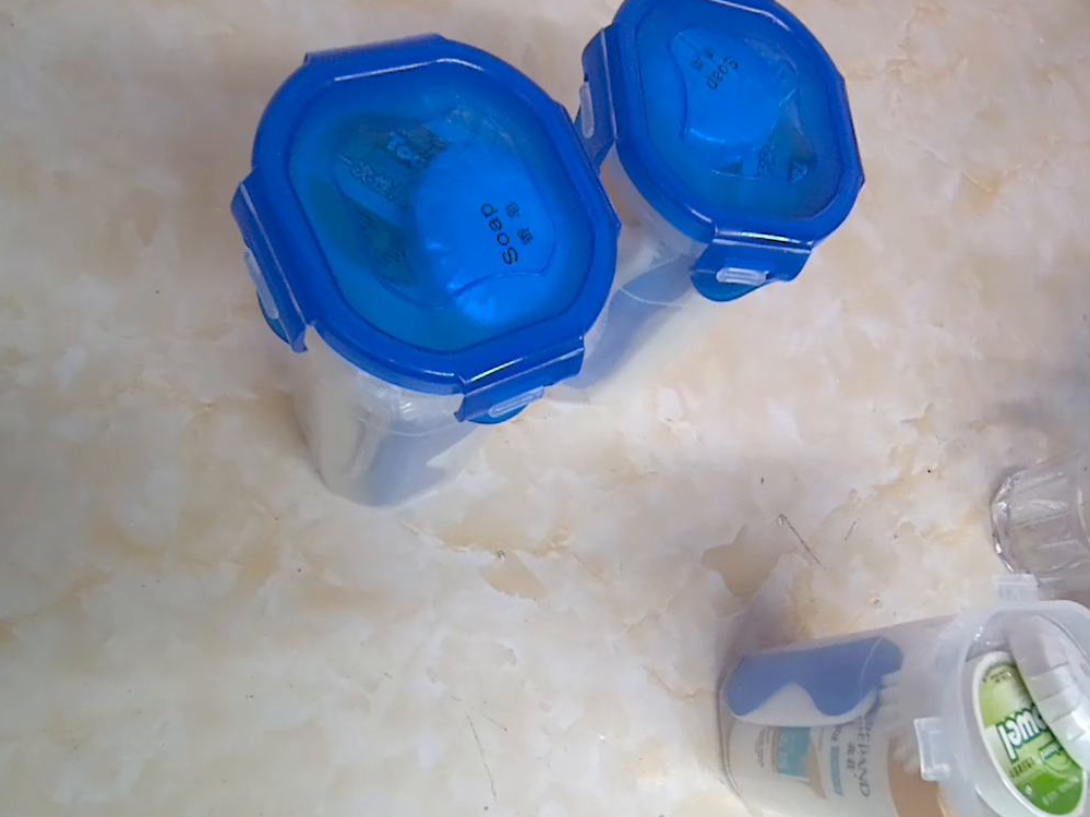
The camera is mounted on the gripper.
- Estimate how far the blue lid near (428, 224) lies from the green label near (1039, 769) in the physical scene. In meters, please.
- Roughly 0.209 meters.
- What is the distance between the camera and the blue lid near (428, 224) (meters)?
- Roughly 0.166 meters.
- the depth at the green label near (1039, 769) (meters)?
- Roughly 0.202 meters.
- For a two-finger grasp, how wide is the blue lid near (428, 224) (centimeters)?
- Roughly 8.4 centimeters.
